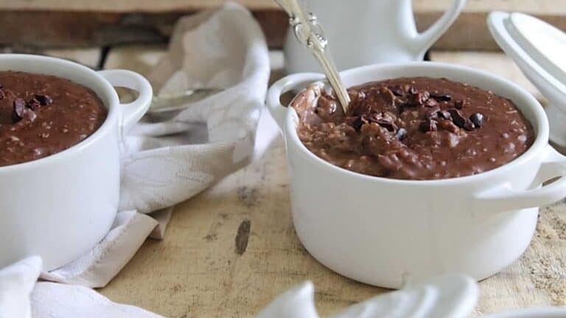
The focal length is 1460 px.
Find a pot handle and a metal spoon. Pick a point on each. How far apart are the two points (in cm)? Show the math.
Pot handle: pixel (134, 85), depth ≈ 63.8 cm
Metal spoon: pixel (177, 102), depth ≈ 69.8 cm
Offset in the image plane ≈ 1.5 cm
Depth offset = 69.8 - 63.8 = 6.0 cm
Straight-line distance = √(offset in the image plane² + depth offset²) = √(1.5² + 6.0²) = 6.2 cm
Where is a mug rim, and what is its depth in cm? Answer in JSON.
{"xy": [448, 181], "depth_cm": 55.1}
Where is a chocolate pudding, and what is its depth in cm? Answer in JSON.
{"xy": [413, 128], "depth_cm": 58.4}
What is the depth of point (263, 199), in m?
0.643
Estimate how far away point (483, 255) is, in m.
0.571
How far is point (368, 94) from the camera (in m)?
0.615
